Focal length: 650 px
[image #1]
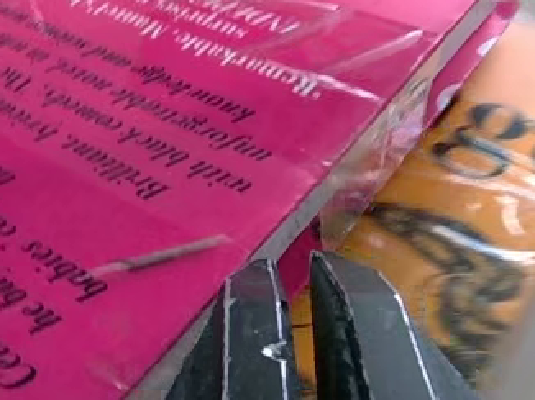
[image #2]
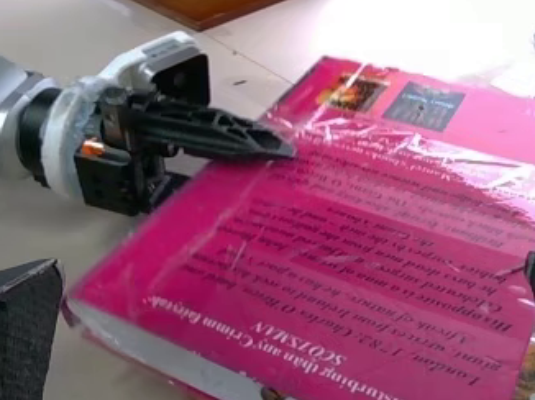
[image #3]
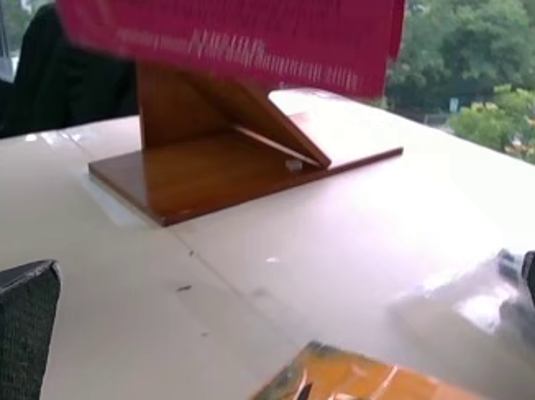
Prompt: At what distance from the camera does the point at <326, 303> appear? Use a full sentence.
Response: Seen from the camera, the point at <326, 303> lies at a depth of 16.1 inches.

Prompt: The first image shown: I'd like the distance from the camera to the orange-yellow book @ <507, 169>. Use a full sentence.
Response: The orange-yellow book @ <507, 169> appears at a camera distance of 5.9 inches.

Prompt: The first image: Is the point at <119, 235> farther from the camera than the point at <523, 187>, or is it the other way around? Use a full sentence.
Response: Of the two, the point at <119, 235> and the point at <523, 187>, the farther is the point at <523, 187>.

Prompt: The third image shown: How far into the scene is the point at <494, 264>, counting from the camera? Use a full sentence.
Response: From where the picture was taken, the point at <494, 264> is about 18.0 inches away.

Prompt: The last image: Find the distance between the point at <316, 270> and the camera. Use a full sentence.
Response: The point at <316, 270> lies at roughly 17.7 inches from the camera.

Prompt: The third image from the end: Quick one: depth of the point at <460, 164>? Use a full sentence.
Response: Measured from the camera, the point at <460, 164> is 6.0 inches away.

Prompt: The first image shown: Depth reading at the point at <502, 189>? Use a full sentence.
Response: Along the camera's viewing axis, the point at <502, 189> is 5.7 inches out.

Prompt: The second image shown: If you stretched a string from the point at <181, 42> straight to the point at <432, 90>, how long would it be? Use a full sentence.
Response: The actual distance between the point at <181, 42> and the point at <432, 90> is close to 5.3 inches.

